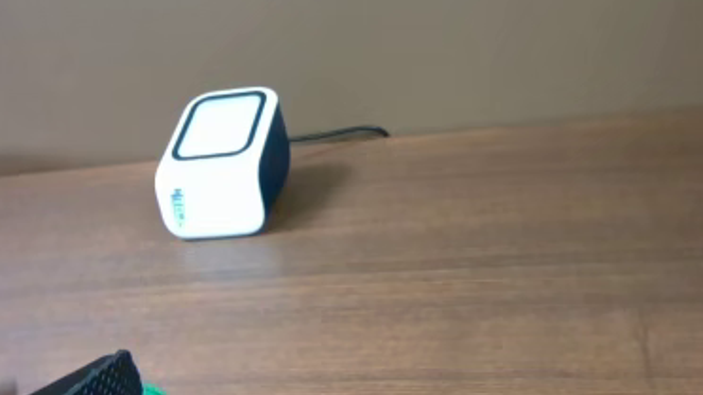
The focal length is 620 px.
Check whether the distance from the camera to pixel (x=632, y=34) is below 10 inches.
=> no
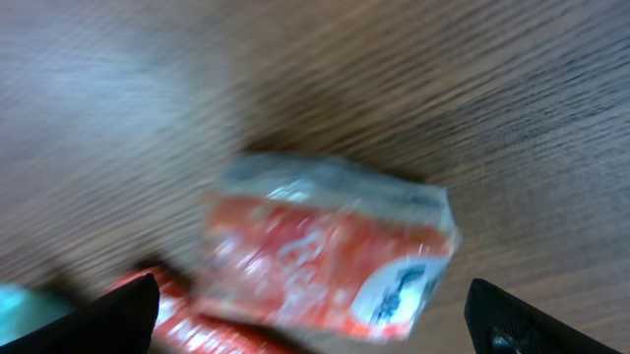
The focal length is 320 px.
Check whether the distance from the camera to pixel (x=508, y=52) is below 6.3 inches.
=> yes
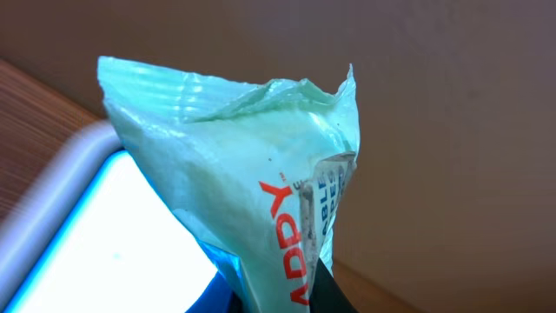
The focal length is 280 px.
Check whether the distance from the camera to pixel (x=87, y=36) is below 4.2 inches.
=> no
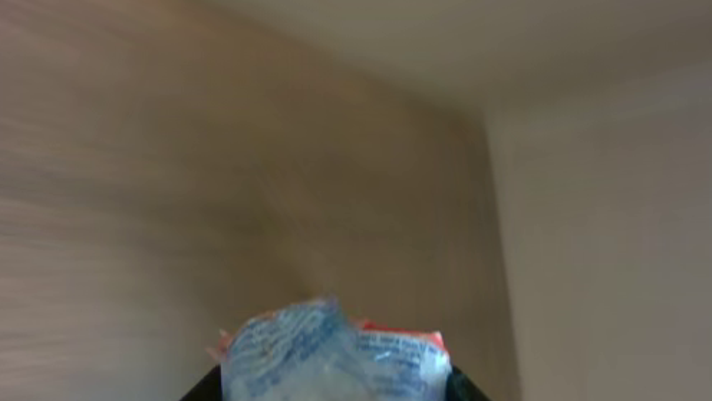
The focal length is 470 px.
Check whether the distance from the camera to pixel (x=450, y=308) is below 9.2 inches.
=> no
